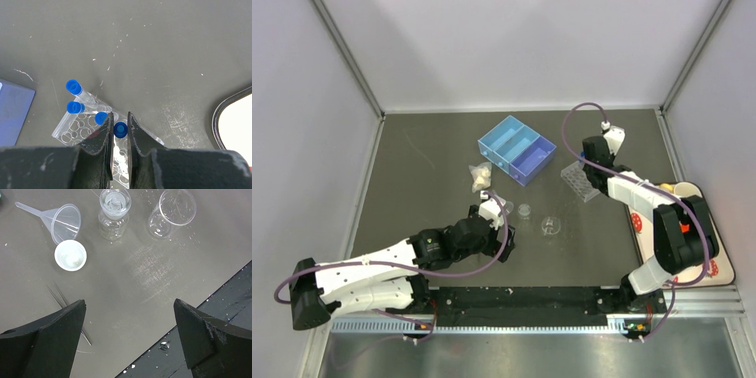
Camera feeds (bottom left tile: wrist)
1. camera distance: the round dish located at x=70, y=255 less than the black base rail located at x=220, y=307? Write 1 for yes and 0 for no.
1
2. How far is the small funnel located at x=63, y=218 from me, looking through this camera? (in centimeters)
About 23.2 centimeters.
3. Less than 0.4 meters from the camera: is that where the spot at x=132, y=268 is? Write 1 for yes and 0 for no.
1
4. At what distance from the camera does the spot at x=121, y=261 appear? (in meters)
About 0.274 meters.
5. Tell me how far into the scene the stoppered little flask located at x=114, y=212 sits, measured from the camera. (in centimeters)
About 18.7 centimeters.
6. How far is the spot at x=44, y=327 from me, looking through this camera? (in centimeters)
About 8.1 centimeters.
